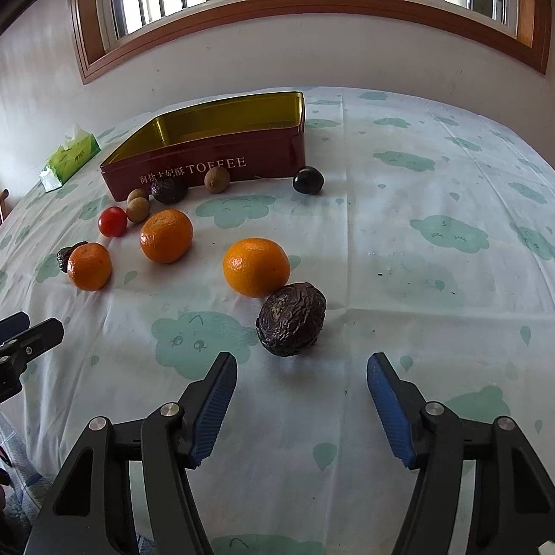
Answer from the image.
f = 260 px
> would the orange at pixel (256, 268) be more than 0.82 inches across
yes
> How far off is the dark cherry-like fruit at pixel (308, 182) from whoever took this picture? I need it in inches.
approx. 8.1 inches
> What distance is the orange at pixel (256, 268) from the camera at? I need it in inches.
approx. 5.3 inches
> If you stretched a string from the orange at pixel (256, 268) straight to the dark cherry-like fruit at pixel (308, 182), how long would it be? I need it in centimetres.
approx. 11.0 centimetres
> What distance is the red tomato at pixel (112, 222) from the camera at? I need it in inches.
approx. 7.5 inches
